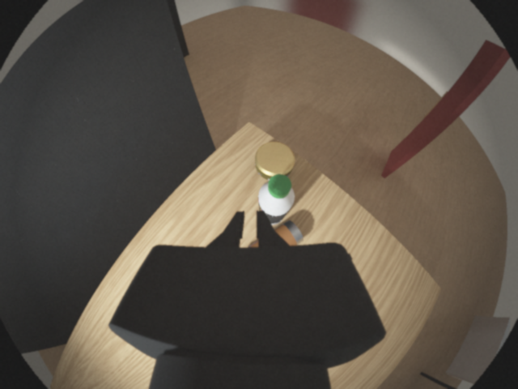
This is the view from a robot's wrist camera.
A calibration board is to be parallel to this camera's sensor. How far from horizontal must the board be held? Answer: about 19°
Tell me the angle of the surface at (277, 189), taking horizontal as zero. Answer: about 1°
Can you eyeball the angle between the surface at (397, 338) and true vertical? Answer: about 90°
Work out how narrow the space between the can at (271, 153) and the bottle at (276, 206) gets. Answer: about 39 millimetres
